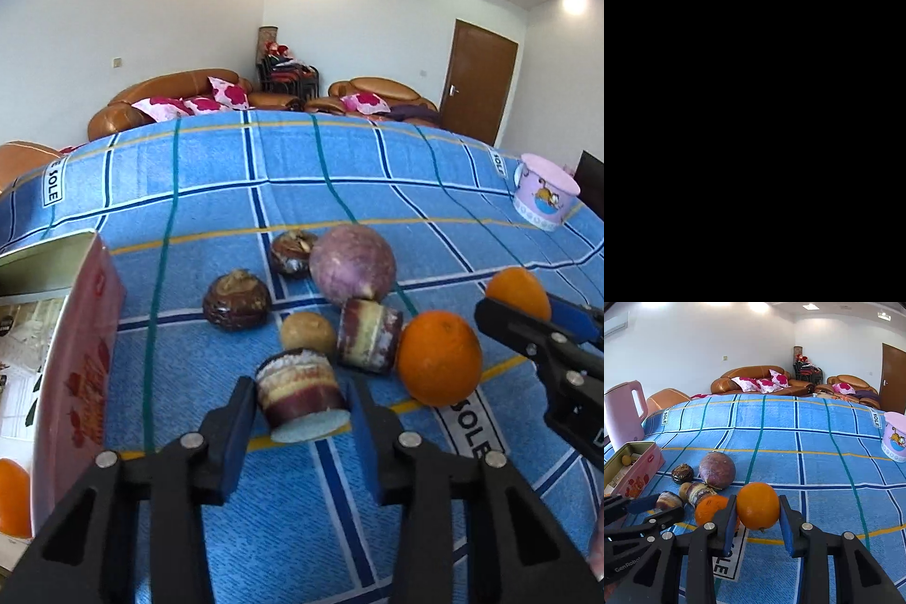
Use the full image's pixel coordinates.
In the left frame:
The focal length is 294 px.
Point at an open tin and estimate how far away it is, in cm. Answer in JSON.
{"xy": [84, 347], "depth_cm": 10.7}
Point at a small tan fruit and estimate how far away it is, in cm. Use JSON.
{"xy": [307, 331], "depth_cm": 13.3}
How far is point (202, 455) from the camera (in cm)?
7.1
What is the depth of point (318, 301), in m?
0.17
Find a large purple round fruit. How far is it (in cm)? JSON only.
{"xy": [352, 269], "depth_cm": 14.2}
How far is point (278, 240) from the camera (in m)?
0.18
